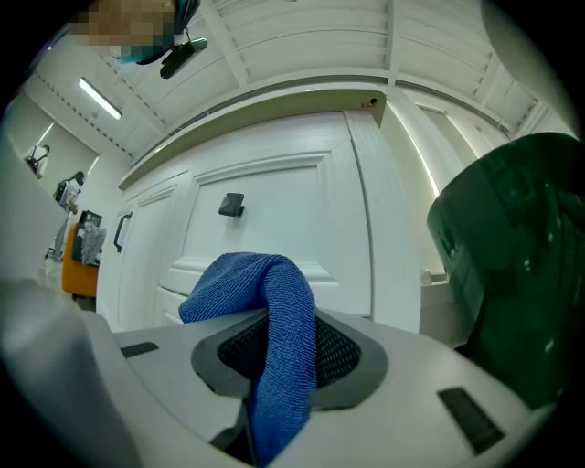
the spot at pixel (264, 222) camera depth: 15.7 cm
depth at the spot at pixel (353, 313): 10.7 cm
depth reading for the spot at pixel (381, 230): 12.2 cm
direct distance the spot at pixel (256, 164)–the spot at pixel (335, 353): 22.1 cm
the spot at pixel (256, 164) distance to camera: 18.1 cm
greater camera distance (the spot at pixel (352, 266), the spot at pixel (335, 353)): the spot at pixel (352, 266)
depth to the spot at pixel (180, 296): 14.6 cm
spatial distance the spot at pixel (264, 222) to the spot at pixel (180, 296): 15.3 cm
